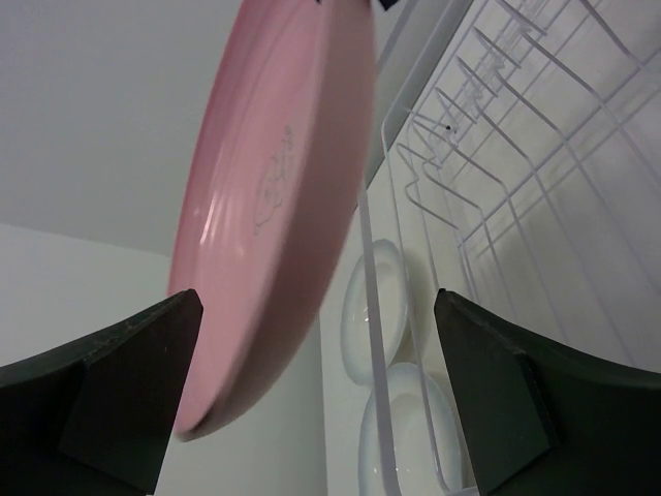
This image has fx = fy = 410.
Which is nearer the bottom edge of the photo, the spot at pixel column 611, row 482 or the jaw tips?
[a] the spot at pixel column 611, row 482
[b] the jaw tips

[a]

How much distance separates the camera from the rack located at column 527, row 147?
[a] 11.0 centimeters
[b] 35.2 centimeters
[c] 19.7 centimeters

[b]

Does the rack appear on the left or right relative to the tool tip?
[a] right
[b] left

[a]

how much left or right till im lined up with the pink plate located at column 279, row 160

Left 1.6 centimeters

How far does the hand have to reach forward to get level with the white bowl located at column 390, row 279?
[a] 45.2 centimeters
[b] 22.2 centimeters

[b]

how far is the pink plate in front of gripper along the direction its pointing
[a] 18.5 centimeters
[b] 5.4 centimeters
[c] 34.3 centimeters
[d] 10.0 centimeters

[b]

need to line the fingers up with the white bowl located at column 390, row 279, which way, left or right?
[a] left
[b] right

[b]

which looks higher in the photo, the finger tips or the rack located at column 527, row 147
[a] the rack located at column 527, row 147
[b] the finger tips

[a]

